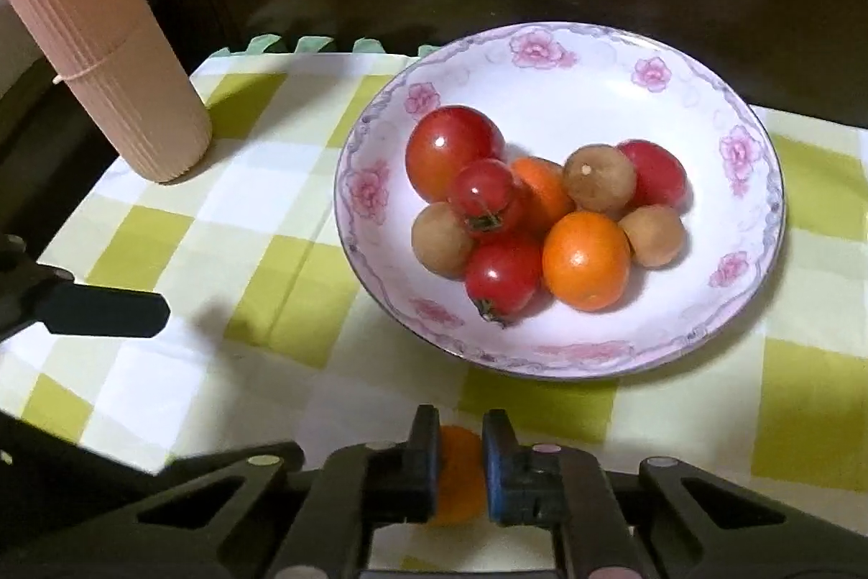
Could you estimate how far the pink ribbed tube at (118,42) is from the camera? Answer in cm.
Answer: About 20.0 centimetres from the camera.
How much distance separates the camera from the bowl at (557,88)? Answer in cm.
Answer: Its depth is about 25.5 centimetres.
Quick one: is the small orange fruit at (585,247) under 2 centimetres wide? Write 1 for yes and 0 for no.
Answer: 0
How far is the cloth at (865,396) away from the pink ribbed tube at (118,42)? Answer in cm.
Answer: Straight line: 37.1 centimetres.
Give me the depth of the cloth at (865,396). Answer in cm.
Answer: The camera is 16.9 centimetres from the cloth at (865,396).
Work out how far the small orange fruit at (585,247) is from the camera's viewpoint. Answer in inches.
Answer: Close to 7.3 inches.
